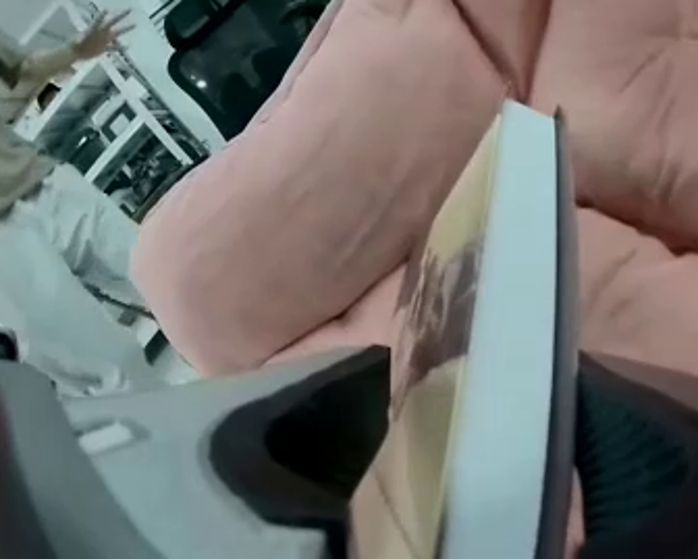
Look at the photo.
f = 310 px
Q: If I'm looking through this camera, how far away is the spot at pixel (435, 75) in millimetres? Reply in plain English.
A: I'd say 210 millimeters.
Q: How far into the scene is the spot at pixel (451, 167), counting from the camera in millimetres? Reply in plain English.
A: Somewhere near 240 millimeters.
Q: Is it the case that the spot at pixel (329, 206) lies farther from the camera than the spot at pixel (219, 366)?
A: No
